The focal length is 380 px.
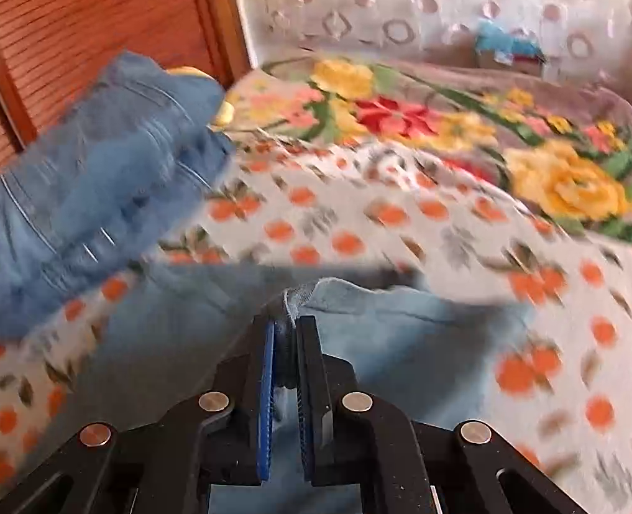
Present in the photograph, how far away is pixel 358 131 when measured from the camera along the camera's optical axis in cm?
87.5

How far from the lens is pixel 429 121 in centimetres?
89.4

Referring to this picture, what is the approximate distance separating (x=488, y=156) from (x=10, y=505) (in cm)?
89.0

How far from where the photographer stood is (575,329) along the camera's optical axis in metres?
0.203

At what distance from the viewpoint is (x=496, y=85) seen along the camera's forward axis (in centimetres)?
98.2

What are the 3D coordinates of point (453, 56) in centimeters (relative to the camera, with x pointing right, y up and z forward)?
(70.1, 96.3, 161.9)

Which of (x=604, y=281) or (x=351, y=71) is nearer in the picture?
(x=604, y=281)

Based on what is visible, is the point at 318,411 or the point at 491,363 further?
the point at 491,363

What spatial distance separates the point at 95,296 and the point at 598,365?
0.359 meters

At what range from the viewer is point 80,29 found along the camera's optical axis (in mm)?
643

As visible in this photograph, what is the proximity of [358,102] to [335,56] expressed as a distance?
1.033ft

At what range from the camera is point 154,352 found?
21.8 centimetres

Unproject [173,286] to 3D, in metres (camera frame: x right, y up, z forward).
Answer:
(-0.101, -0.022, 0.259)

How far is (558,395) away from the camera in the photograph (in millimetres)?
178

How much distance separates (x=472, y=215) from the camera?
0.924ft

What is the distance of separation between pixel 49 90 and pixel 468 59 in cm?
175.9

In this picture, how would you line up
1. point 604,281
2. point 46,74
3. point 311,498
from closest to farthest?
point 311,498 → point 604,281 → point 46,74
